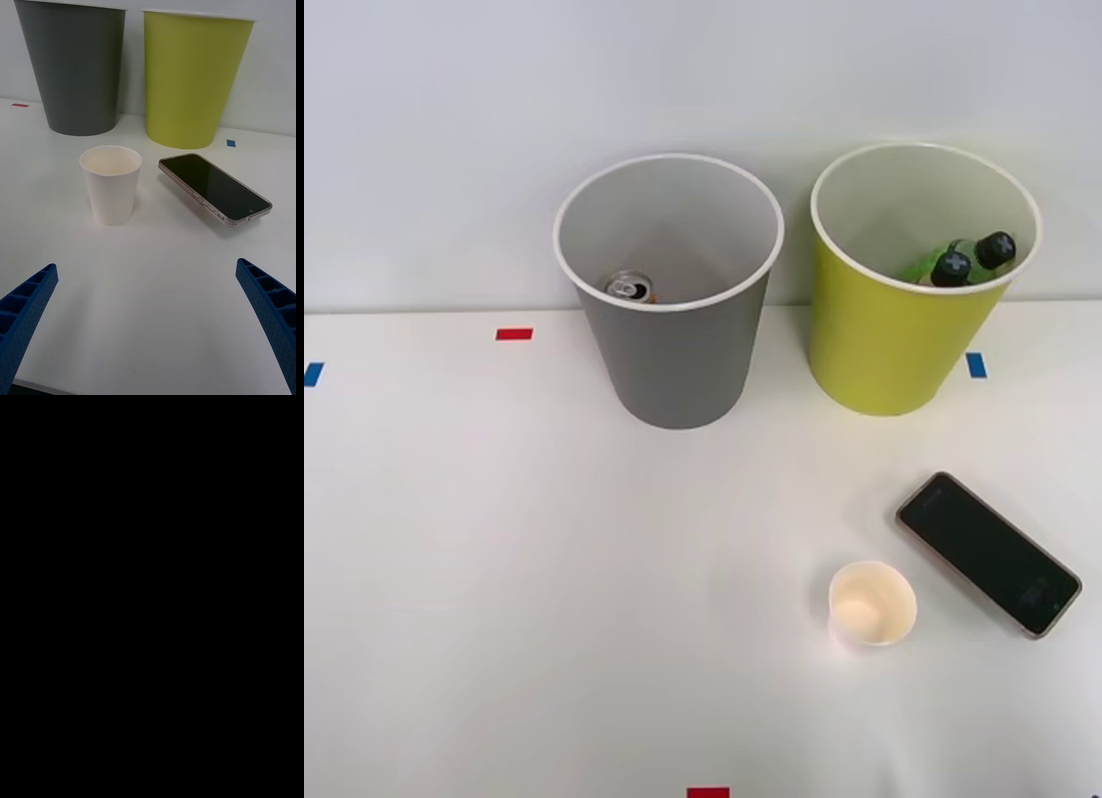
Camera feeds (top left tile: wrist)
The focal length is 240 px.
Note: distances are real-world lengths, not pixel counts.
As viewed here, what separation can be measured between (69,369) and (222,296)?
0.150 meters

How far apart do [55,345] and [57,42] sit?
448 millimetres

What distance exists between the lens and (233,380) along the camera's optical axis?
0.602 ft

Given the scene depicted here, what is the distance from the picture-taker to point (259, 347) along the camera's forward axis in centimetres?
20.5

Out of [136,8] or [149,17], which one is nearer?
[149,17]

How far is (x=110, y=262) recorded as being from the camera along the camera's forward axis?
10.42 inches

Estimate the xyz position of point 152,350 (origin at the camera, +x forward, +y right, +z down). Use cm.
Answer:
(19.6, 0.4, 12.5)

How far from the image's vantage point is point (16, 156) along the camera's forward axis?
0.434m

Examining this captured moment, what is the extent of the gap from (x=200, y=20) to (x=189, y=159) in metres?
0.208

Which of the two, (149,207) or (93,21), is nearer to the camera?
(149,207)

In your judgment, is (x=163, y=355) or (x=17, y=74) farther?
(x=17, y=74)

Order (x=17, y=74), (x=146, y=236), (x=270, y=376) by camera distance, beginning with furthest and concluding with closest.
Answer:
(x=17, y=74) → (x=146, y=236) → (x=270, y=376)

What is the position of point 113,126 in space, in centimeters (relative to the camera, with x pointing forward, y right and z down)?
(57.5, -8.1, -16.9)

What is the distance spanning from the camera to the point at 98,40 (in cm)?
42.1

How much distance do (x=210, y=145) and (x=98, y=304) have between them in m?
0.425

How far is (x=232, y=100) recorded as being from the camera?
60.2 cm

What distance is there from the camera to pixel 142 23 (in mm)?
531

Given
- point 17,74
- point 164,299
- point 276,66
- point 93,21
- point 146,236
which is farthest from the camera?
point 17,74

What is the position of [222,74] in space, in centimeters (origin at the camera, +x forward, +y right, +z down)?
(42.8, 13.4, -21.9)

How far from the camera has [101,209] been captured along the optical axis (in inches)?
11.56

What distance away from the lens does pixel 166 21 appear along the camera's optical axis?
14.89 inches

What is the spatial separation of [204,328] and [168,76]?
39.9 centimetres

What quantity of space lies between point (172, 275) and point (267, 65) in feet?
1.767
